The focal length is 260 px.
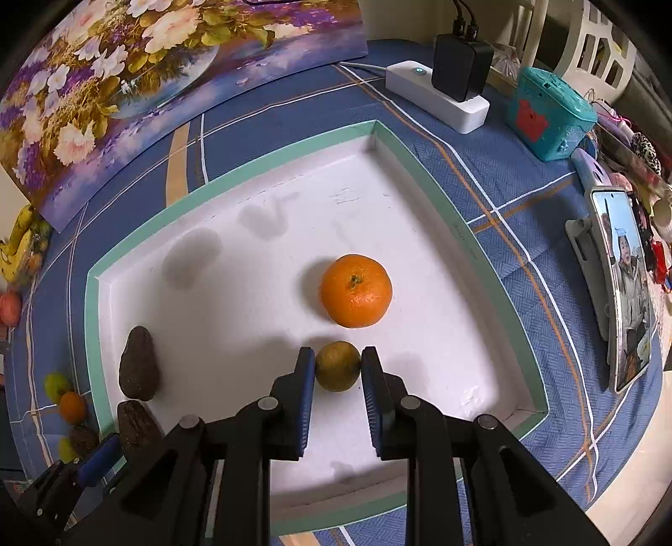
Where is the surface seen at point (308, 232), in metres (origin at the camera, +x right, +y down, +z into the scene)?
(-0.018, -0.038, 0.172)

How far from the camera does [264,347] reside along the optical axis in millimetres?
150

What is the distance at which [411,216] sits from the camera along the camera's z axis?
0.167 meters

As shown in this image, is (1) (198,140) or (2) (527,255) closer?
(2) (527,255)

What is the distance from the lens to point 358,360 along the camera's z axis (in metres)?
0.124

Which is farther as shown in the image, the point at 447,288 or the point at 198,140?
the point at 198,140

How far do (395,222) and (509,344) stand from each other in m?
0.107

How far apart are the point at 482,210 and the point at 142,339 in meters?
0.269

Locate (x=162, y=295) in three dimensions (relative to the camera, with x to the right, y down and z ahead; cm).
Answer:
(-13.6, 0.5, 17.0)

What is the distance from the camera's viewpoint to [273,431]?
6.7 cm

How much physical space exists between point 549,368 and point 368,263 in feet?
0.478

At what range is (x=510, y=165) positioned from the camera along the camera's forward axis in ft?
0.577

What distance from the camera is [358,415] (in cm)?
13.3

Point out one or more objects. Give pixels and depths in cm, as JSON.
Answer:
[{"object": "small olive-brown round fruit", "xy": [338, 365], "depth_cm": 12.0}, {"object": "power strip", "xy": [436, 101], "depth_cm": 18.9}, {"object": "orange", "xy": [355, 290], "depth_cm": 12.2}]

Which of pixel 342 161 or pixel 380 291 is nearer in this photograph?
pixel 380 291

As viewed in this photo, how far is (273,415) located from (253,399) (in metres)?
0.082

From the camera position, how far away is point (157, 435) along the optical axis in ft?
0.437

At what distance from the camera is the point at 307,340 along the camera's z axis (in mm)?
149
